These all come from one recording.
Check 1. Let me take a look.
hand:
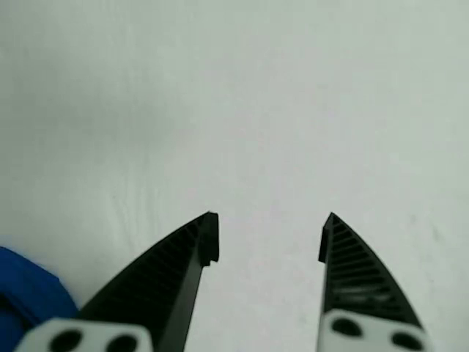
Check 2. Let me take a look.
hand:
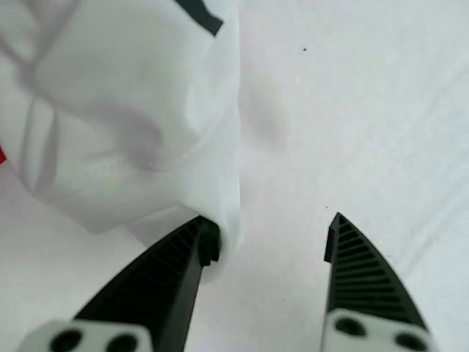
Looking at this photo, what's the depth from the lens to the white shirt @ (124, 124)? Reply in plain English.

I'd say 4.9 in.

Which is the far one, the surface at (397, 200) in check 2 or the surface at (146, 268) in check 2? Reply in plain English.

The surface at (397, 200) in check 2 is deeper.

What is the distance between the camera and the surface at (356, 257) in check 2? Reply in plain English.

Looks like 4.7 in.

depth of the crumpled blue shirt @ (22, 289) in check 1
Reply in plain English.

That's 8.8 in.

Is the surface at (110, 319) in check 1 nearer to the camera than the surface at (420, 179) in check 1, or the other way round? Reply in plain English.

Looks like the surface at (110, 319) in check 1.

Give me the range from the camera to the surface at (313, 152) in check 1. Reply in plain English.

It's 9.1 in away.

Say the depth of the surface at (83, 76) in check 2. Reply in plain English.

It's roughly 4.6 in from the lens.

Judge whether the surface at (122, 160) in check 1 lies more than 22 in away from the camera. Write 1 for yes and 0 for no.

0

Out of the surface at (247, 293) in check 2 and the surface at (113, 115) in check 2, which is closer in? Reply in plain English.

It's the surface at (113, 115) in check 2.

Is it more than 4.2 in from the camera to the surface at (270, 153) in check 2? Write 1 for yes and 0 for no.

1

